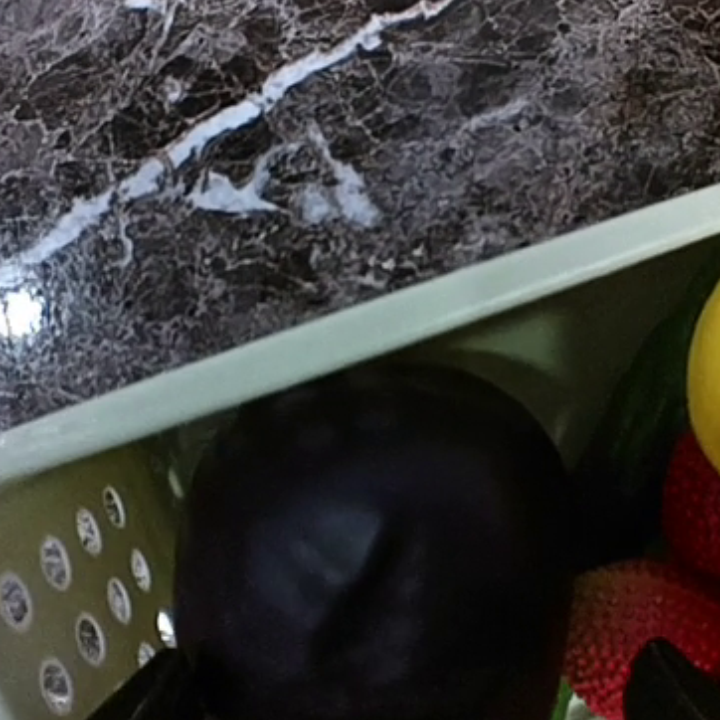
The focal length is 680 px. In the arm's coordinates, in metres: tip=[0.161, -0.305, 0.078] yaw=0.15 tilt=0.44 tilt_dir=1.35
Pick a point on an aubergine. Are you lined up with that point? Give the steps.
Aubergine: at (372, 581)
Spot straight below the gripper: (414, 682)
Offset right in the image ≈ -0.006 m
Offset up in the image ≈ 0.020 m
Image right, in the arm's axes = (cos(yaw), sin(yaw)) = (cos(0.15), sin(0.15)) = (0.989, 0.149)
Image up, in the arm's axes = (-sin(yaw), cos(yaw)) = (-0.149, 0.989)
Move = offset right × image right + offset up × image up = -0.006 × (0.989, 0.149) + 0.020 × (-0.149, 0.989) = (-0.009, 0.019) m
New position = tip + move = (0.161, -0.305) + (-0.009, 0.019) = (0.152, -0.286) m
Distance to move = √((-0.009)² + 0.019²) = 0.021 m
Lined up (within 0.02 m)? 0.021 ≥ 0.02, so no
